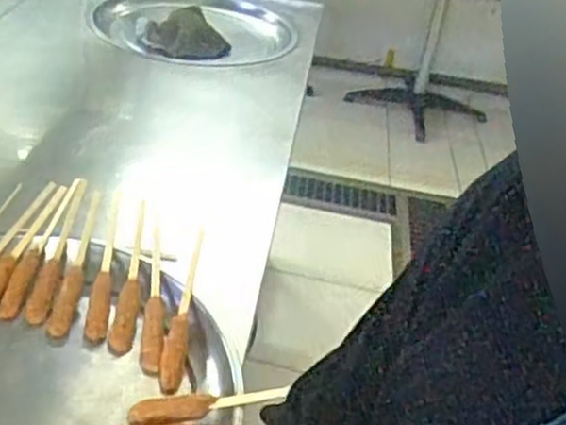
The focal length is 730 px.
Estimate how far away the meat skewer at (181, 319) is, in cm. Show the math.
Opposite edges: (199, 226), (175, 393)
Actual size ≈ 18.3 cm
Size in the image = √((199 − 175)² + (393 − 226)²) = 169 px
Depth = focal length × actual size ÷ size in the image = 730 × 18.3 ÷ 169 = 79.0 cm
